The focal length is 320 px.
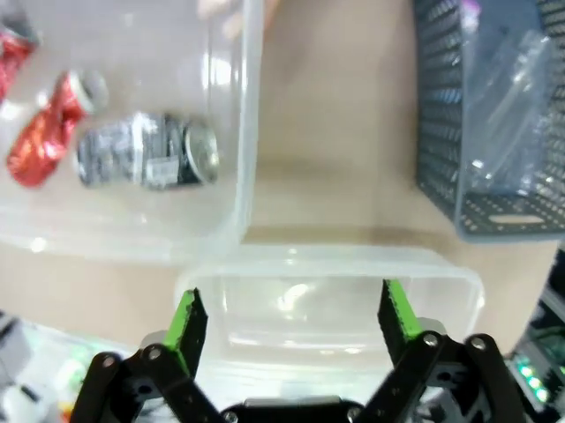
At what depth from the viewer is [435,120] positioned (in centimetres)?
27.7

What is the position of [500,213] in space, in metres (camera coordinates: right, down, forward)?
(0.239, -0.004, 0.296)

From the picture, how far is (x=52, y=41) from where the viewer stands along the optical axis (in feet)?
0.93

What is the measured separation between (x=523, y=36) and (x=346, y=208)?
33.2 cm

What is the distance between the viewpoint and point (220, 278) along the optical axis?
0.40 metres

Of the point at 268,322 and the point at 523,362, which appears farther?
the point at 523,362

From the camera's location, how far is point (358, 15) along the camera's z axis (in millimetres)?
291

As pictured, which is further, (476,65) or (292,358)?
(292,358)

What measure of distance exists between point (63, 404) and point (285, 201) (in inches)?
30.41

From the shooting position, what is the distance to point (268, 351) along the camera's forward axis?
44.4 centimetres

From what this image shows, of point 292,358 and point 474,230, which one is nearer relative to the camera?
point 474,230

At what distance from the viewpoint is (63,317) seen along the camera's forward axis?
44.4cm

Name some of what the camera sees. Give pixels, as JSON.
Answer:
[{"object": "darker silver-ended can", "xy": [146, 160]}]

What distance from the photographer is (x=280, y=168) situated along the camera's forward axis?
1.154 feet

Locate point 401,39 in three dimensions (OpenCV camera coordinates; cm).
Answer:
(12.9, -19.6, 29.7)

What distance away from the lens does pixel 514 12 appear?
26.4 cm

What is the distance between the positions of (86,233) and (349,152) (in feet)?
1.18

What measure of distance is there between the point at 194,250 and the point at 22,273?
0.35m
